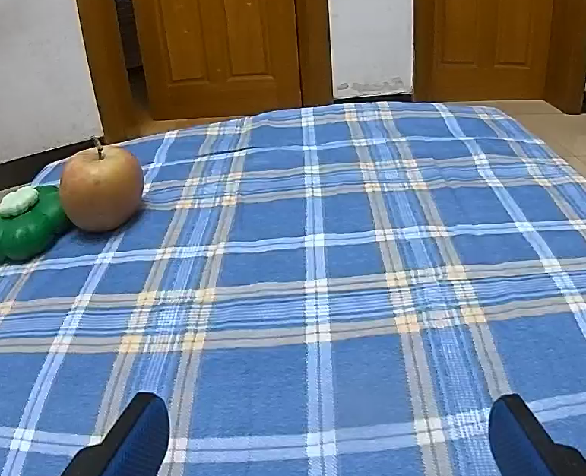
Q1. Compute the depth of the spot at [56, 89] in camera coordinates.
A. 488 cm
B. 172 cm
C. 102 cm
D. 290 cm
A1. B. 172 cm

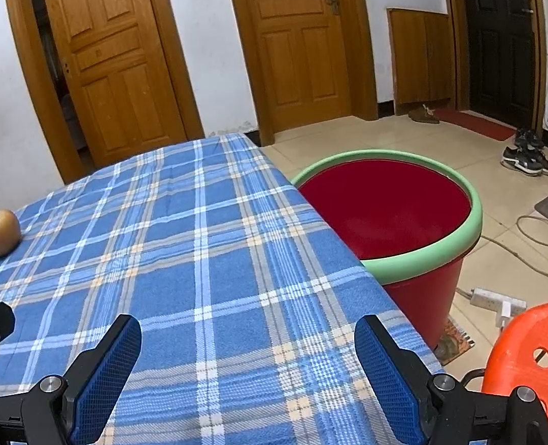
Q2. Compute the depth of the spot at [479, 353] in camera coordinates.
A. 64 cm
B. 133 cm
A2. A. 64 cm

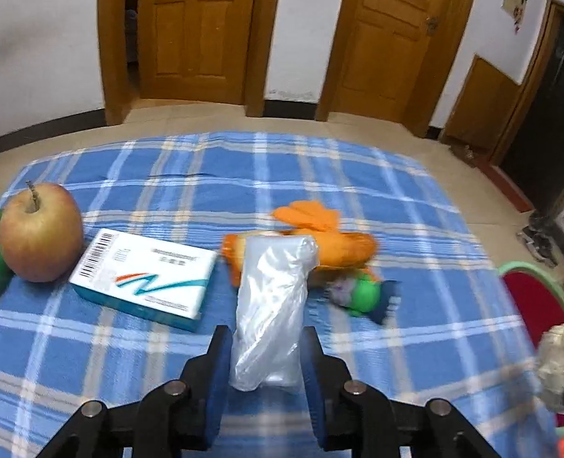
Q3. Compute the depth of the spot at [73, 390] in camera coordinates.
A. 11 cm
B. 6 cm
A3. A. 11 cm

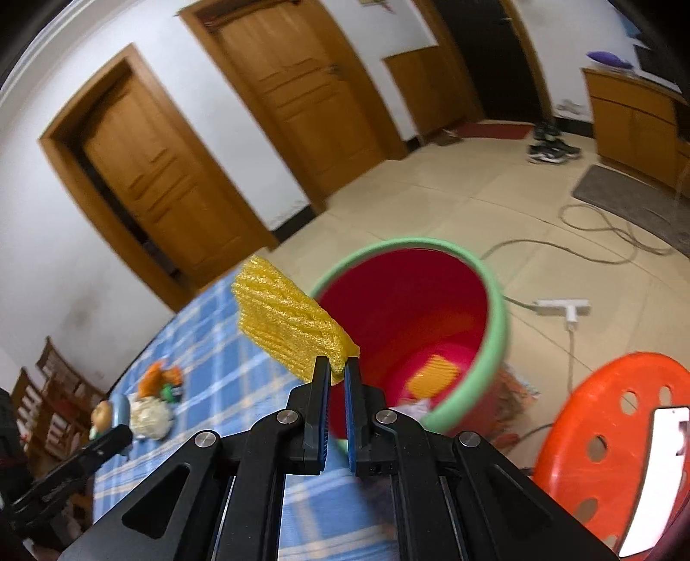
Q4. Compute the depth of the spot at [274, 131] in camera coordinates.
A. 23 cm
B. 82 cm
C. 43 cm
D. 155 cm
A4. D. 155 cm

